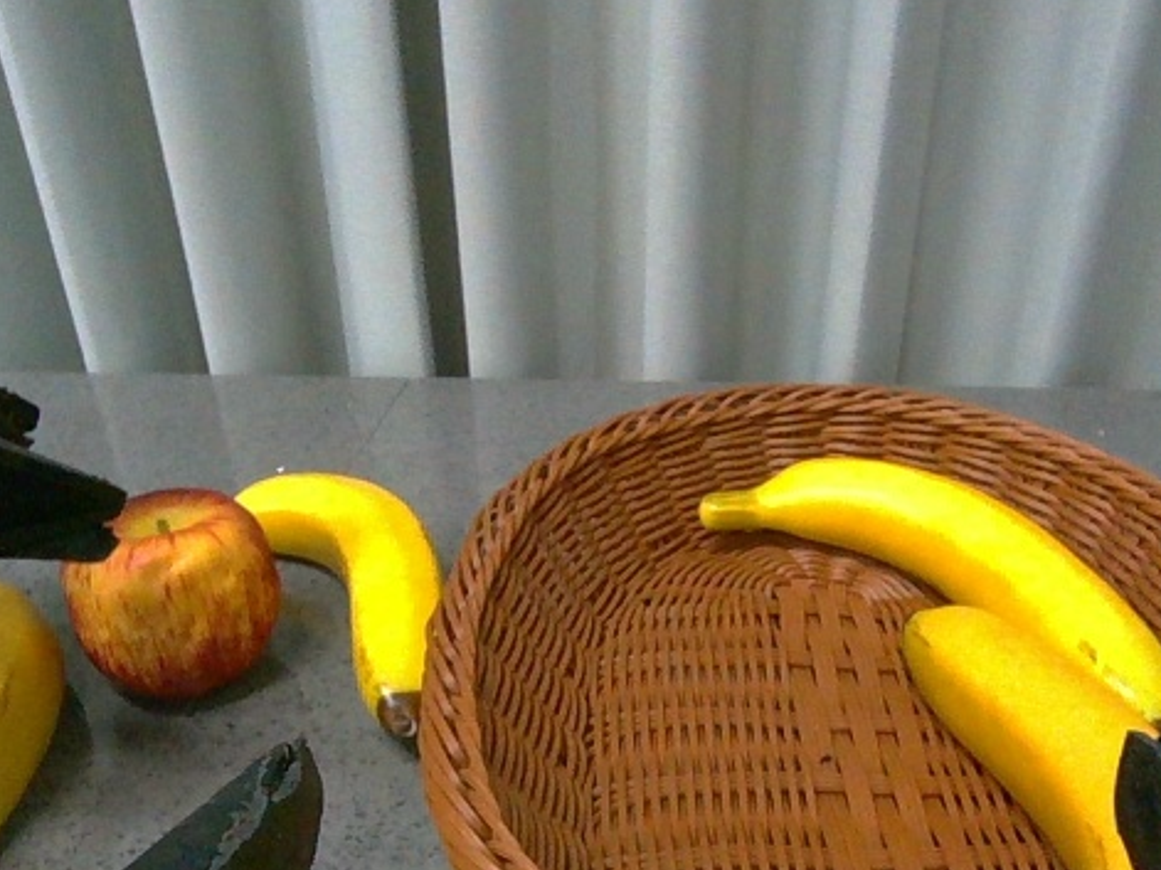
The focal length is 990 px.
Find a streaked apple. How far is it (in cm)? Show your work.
Position in the image: (176, 614)
Edges: (100, 670), (254, 521)
Apparent span = sqrt((254 - 100)**2 + (670 - 521)**2) = 214 px
Real span ~ 7.2 cm
Depth = focal length * real span / apparent span = 990 * 7.2 / 214 = 33.3 cm
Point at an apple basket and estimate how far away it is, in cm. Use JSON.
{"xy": [708, 812], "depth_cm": 29.1}
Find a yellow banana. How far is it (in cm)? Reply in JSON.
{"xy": [977, 548], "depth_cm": 36.0}
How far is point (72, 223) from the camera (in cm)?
60.4
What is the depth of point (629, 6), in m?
0.550
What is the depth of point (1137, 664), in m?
0.298
